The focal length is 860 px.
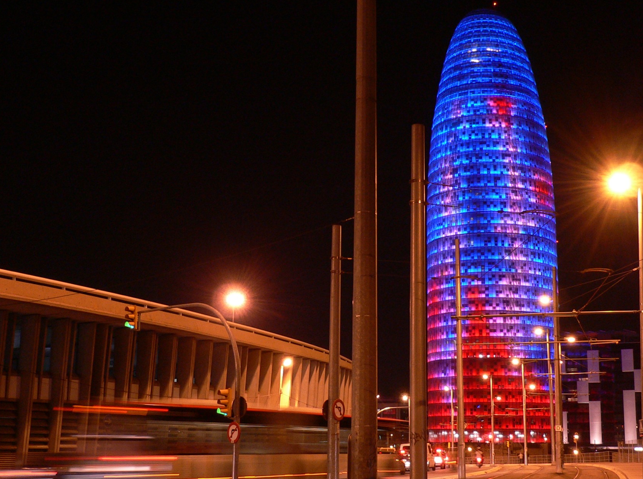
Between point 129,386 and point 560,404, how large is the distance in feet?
88.4

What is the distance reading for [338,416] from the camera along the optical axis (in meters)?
23.3

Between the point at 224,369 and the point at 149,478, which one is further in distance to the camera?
the point at 224,369

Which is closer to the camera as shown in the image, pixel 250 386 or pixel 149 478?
pixel 149 478

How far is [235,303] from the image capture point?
33.8 metres

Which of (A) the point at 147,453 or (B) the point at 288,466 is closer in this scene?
(A) the point at 147,453

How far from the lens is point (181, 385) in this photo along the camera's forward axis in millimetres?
59189

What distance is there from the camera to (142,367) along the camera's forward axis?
55.8 m

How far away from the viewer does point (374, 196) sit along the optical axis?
16.4m

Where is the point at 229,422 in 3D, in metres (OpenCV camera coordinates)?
(-3.21, 6.34, 29.94)

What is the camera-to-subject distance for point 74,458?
91.5 ft

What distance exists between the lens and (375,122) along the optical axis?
54.1 ft

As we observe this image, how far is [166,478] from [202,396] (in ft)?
113

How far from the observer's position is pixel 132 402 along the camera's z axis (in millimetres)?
27656

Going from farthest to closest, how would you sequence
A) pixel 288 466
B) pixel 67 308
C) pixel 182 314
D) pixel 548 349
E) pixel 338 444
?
pixel 548 349
pixel 182 314
pixel 67 308
pixel 288 466
pixel 338 444

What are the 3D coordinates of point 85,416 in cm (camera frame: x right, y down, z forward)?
(-1178, 884, 4288)

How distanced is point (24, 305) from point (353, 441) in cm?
3267

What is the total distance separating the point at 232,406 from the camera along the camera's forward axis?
26880mm

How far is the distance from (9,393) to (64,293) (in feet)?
19.2

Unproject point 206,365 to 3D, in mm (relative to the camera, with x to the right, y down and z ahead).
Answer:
(-8316, 9134, 62350)

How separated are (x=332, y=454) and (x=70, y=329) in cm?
2694

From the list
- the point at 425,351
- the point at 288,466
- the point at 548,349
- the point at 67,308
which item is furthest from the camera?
the point at 548,349

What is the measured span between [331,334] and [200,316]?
3239cm
